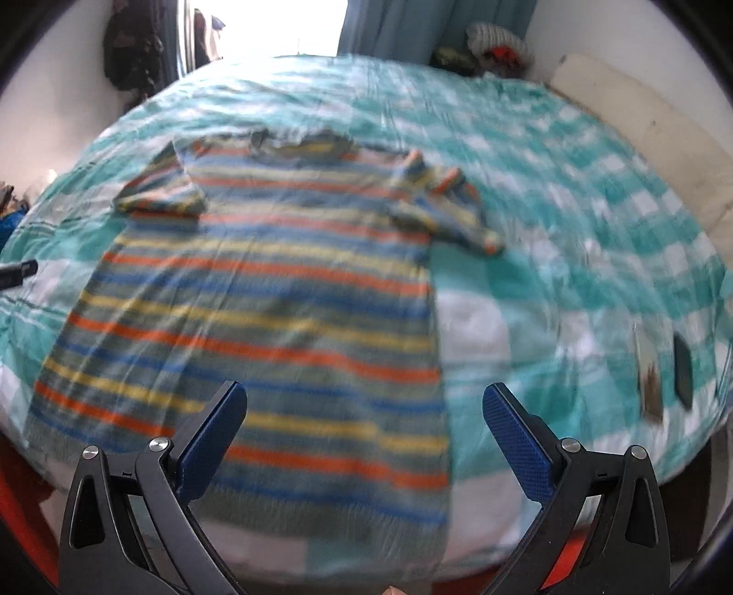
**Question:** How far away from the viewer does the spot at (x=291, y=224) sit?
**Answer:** 290 millimetres

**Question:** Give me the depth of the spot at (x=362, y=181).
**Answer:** 359 millimetres

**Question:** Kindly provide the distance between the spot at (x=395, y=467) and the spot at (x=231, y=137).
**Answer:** 519 millimetres

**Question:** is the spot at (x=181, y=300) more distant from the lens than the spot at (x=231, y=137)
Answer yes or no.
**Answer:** no

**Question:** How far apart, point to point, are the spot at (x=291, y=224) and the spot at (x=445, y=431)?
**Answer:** 248 millimetres

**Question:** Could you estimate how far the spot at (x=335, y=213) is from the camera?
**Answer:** 314 millimetres

